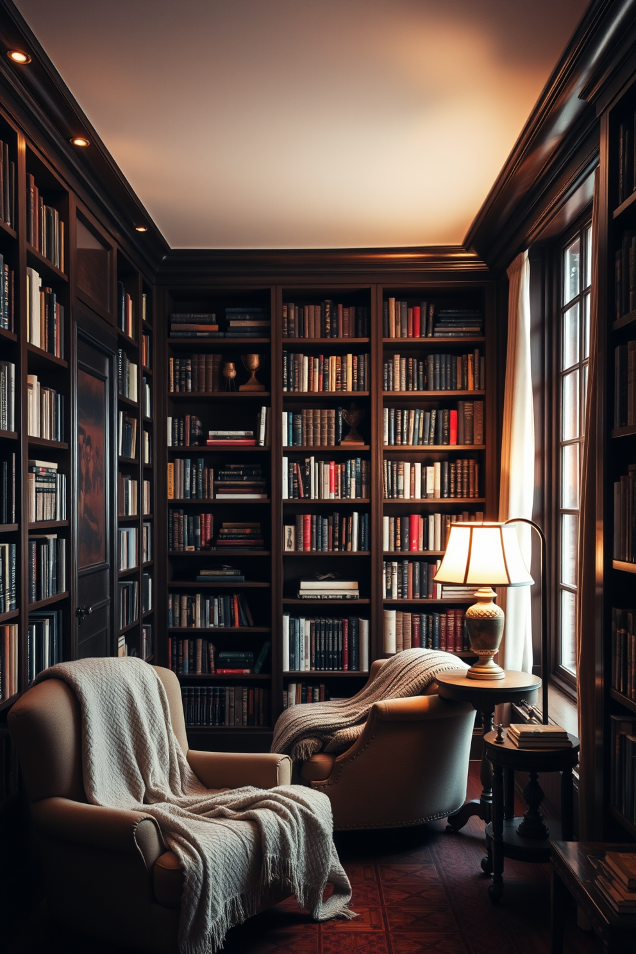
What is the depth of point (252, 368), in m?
4.570
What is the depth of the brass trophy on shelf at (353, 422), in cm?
455.9
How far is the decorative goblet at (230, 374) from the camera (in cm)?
451.2
